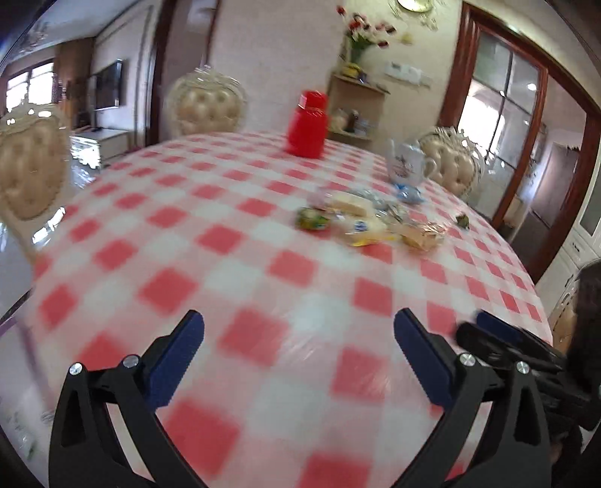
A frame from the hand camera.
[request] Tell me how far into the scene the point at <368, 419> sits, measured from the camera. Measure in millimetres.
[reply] 156 mm
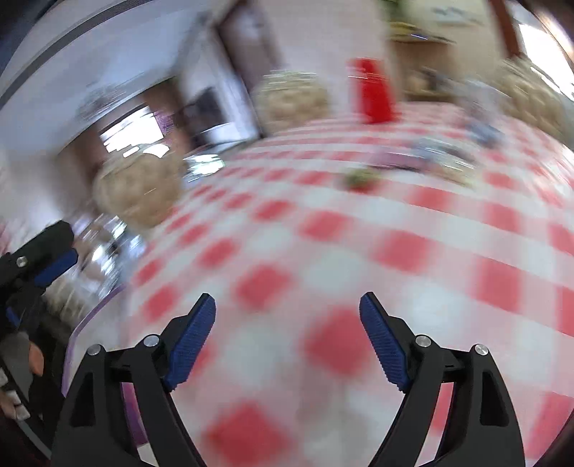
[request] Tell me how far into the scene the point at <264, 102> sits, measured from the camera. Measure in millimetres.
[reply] 1223 mm
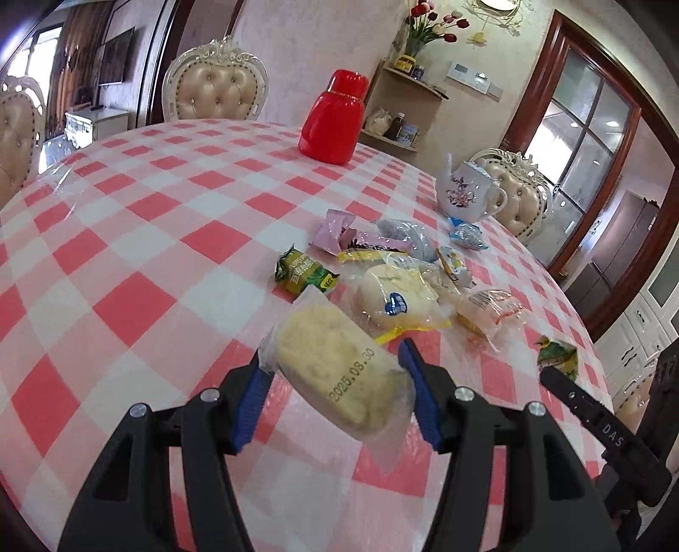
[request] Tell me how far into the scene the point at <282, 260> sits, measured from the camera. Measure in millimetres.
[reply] 225 mm
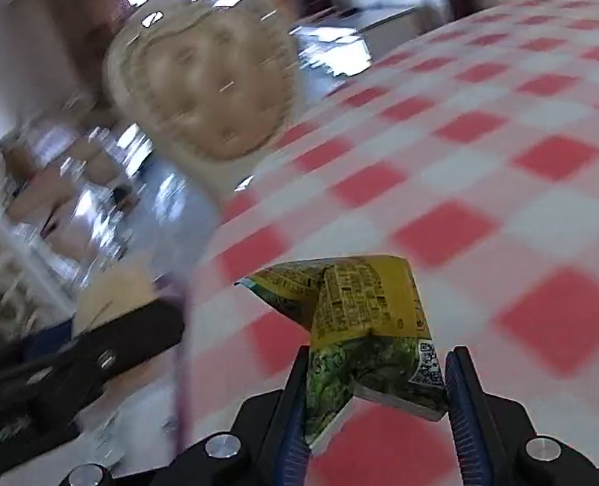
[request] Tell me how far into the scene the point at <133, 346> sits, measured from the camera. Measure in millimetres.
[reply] 152 mm
